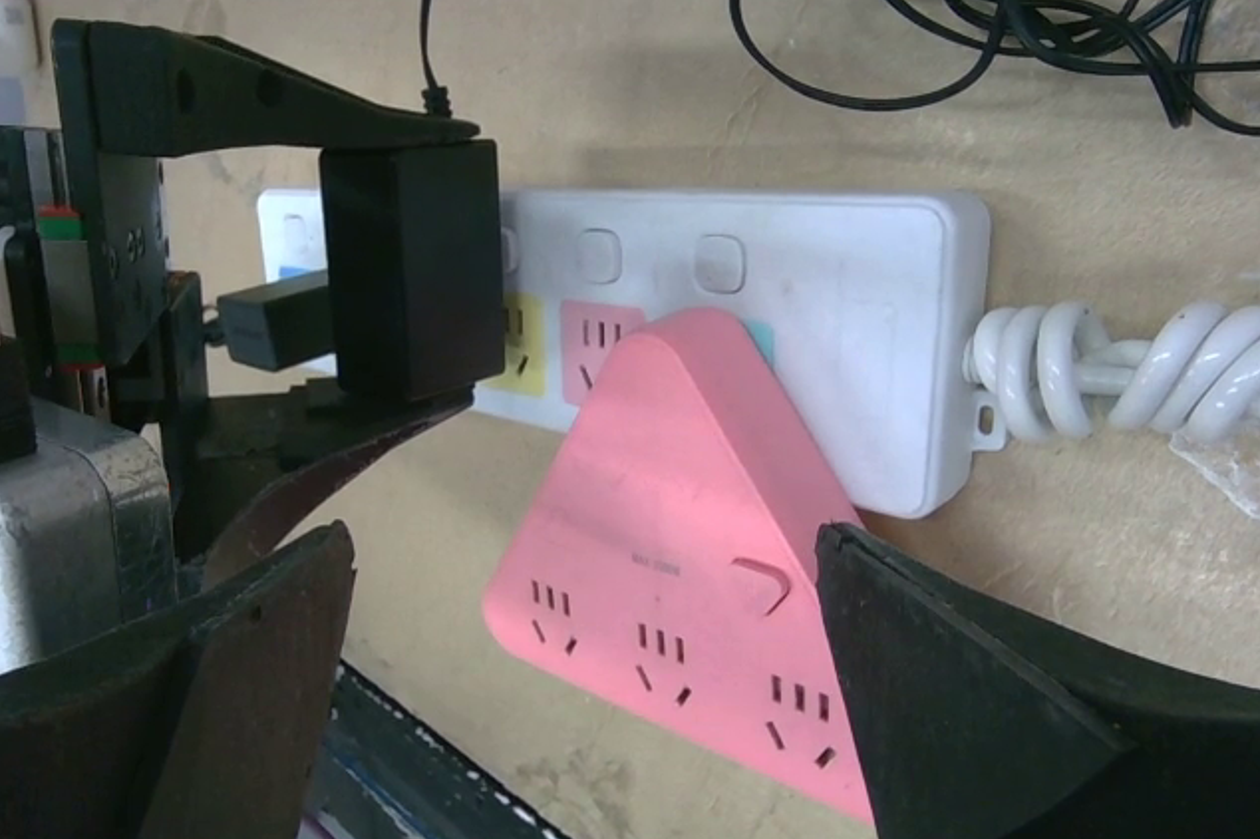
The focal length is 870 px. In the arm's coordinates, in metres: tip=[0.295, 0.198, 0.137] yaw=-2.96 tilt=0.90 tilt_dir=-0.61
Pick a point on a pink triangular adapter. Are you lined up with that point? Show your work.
Pink triangular adapter: at (672, 494)
Spot straight below the gripper: (835, 427)
Gap right in the picture ≈ -0.030 m
Gap up in the picture ≈ -0.018 m
Picture right, in the arm's axes = (cos(yaw), sin(yaw)) = (cos(-2.96), sin(-2.96)) = (-0.984, -0.181)
Picture up, in the arm's axes = (-sin(yaw), cos(yaw)) = (0.181, -0.984)
Move = gap right · picture right + gap up · picture up = -0.030 · (-0.984, -0.181) + (-0.018) · (0.181, -0.984) = (0.026, 0.023) m
New position = tip + move = (0.295, 0.198) + (0.026, 0.023) = (0.321, 0.221) m
Length of the move = √(0.026² + 0.023²) = 0.035 m
Lined up (within 0.02 m)? 0.035 ≥ 0.02, so no
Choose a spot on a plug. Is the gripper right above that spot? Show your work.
Plug: at (416, 261)
Spot straight below the gripper: (835, 427)
Gap right in the picture ≈ -0.101 m
Gap up in the picture ≈ 0.039 m
Picture right, in the arm's axes = (cos(yaw), sin(yaw)) = (cos(-2.96), sin(-2.96)) = (-0.984, -0.181)
Picture up, in the arm's axes = (-sin(yaw), cos(yaw)) = (0.181, -0.984)
Move = gap right · picture right + gap up · picture up = -0.101 · (-0.984, -0.181) + 0.039 · (0.181, -0.984) = (0.106, -0.020) m
New position = tip + move = (0.295, 0.198) + (0.106, -0.020) = (0.401, 0.178) m
Length of the move = √(0.106² + (-0.020)²) = 0.108 m
Lined up (within 0.02 m)? 0.108 ≥ 0.02, so no
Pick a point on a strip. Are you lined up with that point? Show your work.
Strip: at (851, 293)
Spot straight below the gripper: (835, 427)
Gap right in the picture ≈ 0.001 m
Gap up in the picture ≈ 0.033 m
Picture right, in the arm's axes = (cos(yaw), sin(yaw)) = (cos(-2.96), sin(-2.96)) = (-0.984, -0.181)
Picture up, in the arm's axes = (-sin(yaw), cos(yaw)) = (0.181, -0.984)
Move = gap right · picture right + gap up · picture up = 0.001 · (-0.984, -0.181) + 0.033 · (0.181, -0.984) = (0.005, -0.033) m
New position = tip + move = (0.295, 0.198) + (0.005, -0.033) = (0.300, 0.165) m
Length of the move = √(0.005² + (-0.033)²) = 0.033 m
Lined up (within 0.02 m)? 0.033 ≥ 0.02, so no
